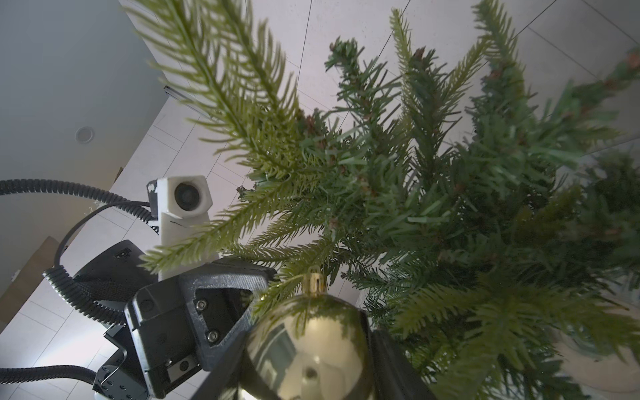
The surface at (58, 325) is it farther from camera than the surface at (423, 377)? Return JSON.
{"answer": true}
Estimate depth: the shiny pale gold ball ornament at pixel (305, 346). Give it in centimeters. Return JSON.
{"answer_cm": 7.1}
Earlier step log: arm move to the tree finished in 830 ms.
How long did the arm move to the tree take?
830 ms
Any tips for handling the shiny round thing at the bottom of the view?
grip gently, it could scratch or crack
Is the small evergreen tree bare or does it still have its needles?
still has its needles
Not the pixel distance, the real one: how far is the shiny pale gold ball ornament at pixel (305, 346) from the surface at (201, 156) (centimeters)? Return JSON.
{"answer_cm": 90.6}
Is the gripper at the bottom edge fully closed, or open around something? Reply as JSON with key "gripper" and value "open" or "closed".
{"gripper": "open"}
